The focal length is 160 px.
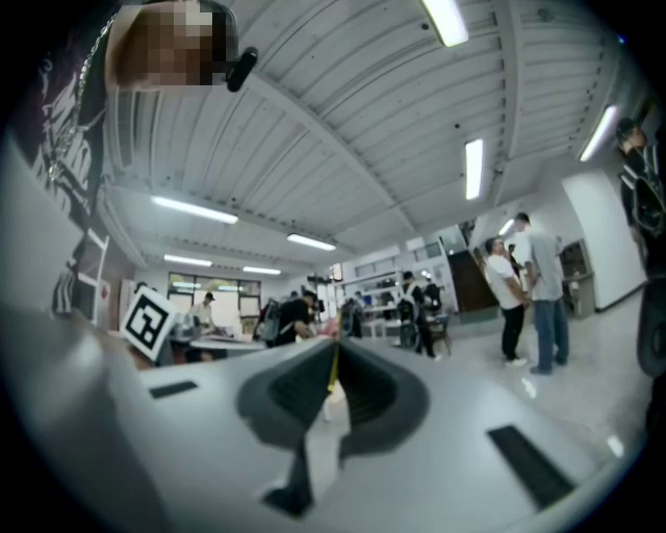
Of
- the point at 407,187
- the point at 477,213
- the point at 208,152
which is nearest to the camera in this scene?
the point at 208,152

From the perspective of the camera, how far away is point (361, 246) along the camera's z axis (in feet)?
15.796

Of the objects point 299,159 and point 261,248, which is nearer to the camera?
point 299,159

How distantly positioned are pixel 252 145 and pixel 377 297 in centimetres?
412.6

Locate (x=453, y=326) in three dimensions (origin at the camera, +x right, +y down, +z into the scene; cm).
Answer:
(273.3, 152.8, 306.9)

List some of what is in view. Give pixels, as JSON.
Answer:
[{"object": "thin gold handle", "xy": [333, 369]}]

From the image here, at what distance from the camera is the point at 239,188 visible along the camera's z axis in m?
1.928

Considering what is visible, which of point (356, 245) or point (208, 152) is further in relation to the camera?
point (356, 245)

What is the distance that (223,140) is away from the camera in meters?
1.180

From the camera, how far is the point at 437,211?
3.155 m

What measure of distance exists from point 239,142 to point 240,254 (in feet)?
11.289

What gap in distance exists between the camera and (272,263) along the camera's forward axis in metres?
4.723

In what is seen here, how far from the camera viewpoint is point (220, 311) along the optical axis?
4.724m

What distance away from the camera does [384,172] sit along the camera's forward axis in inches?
79.34

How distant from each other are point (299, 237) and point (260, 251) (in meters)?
1.969

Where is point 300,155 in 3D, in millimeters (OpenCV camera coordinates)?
(-457, -1276, 1620)

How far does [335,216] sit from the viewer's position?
3.033 metres

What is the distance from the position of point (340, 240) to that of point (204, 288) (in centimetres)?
511.0
